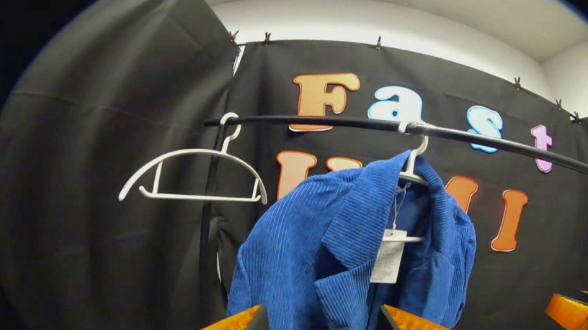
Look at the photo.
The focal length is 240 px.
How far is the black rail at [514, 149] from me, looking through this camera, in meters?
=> 0.210 m.
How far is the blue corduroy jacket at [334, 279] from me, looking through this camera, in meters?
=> 0.196 m.
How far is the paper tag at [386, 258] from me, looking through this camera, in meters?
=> 0.285 m.
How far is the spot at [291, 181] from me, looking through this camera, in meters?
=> 0.874 m.
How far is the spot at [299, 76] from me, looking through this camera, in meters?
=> 0.946 m.
